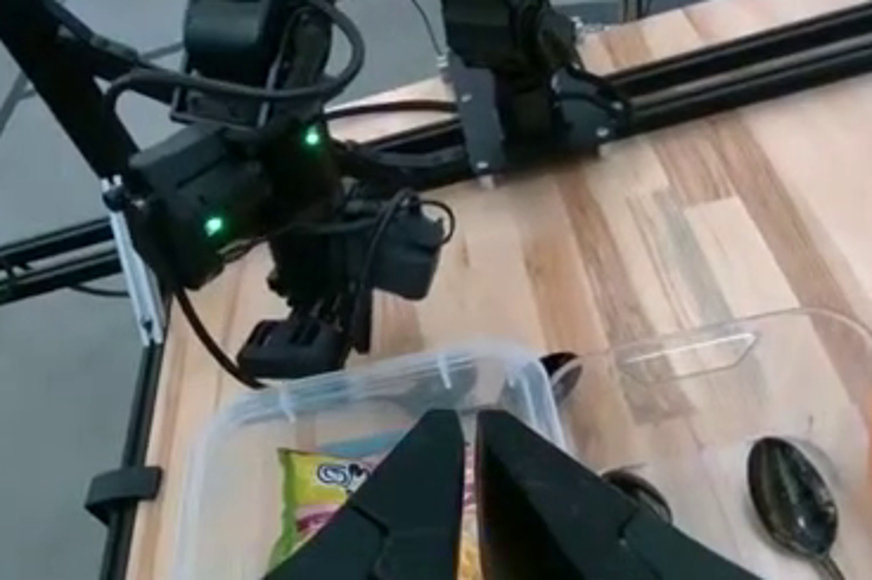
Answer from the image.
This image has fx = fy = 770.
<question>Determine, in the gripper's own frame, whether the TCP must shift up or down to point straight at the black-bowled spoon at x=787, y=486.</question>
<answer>down</answer>
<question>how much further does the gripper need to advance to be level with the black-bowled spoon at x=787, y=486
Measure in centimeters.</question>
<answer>26.9 cm</answer>
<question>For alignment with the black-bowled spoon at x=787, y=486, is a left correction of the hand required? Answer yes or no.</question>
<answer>no</answer>
